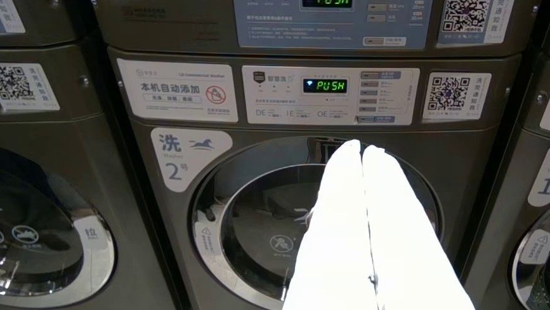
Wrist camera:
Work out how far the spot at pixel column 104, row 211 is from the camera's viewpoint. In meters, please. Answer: 0.934 m
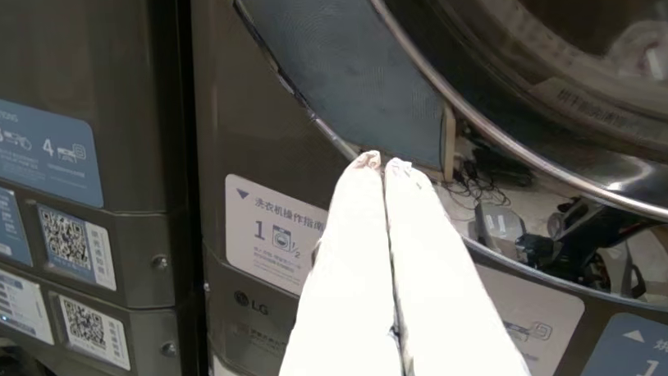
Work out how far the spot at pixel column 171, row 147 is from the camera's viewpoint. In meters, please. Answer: 0.522 m
